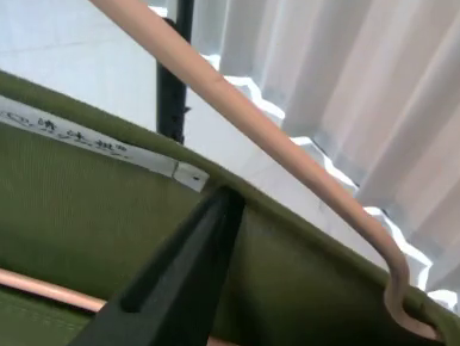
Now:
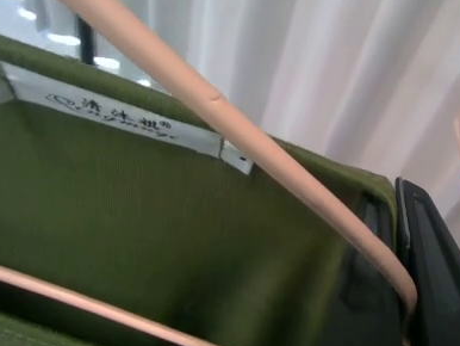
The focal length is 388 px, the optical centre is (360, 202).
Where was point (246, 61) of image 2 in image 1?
[322, 42]
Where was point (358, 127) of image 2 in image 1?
[429, 119]
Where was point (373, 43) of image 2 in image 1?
[459, 32]
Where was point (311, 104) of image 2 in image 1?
[383, 91]
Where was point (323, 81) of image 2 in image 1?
[399, 69]
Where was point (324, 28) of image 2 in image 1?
[408, 12]
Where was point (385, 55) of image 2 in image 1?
out of view
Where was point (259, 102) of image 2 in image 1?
[330, 84]
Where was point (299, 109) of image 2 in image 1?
[370, 95]
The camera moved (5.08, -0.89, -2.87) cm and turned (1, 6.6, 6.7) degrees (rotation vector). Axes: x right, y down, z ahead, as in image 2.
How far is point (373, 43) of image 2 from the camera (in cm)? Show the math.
Same point in image 1: (459, 32)
Lens distortion: small
Corrected for the turn = (459, 32) rotated by (-1, -6.6, -6.7) degrees = (393, 36)
Disparity in x = 393 - 373 = 20 px
Pixels from centre = 393 - 360 = 33 px
Depth = (focal length * move right - pixels from centre * move ahead) / disparity = (388 * 5.08 - 33 * (-2.87)) / 20 = (1971.04 - (-94.71)) / 20 = 2065.75 / 20 = 103.3 cm
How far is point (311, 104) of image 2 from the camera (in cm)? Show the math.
Same point in image 1: (383, 91)
Lens distortion: small
Corrected for the turn = (383, 91) rotated by (-1, -6.6, -6.7) degrees = (326, 99)
Disparity in x = 326 - 311 = 15 px
Pixels from centre = 326 - 360 = -34 px
Depth = (focal length * move right - pixels from centre * move ahead) / disparity = (388 * 5.08 - (-34) * (-2.87)) / 15 = (1971.04 - 97.58) / 15 = 1873.46 / 15 = 124.9 cm
